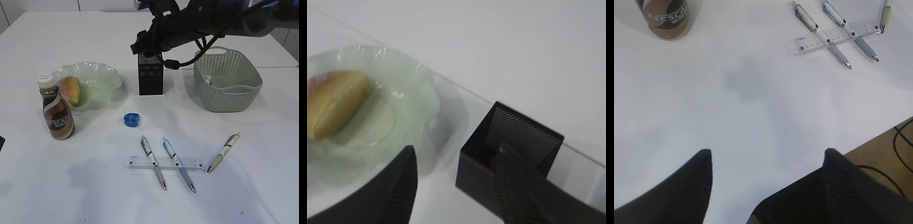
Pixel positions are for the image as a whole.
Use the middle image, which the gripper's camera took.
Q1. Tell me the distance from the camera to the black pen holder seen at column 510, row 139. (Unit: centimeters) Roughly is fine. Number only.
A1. 27

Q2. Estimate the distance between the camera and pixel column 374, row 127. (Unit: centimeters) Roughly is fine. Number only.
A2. 33

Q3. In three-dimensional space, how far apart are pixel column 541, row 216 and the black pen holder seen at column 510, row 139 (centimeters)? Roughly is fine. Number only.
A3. 20

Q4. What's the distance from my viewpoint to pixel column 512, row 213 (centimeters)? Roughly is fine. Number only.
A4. 10

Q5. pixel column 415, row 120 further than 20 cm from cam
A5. Yes

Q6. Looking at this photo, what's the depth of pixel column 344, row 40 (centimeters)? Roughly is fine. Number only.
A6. 45

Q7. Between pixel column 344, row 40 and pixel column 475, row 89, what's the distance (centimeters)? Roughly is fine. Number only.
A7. 28

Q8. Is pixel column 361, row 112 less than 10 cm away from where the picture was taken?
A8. No

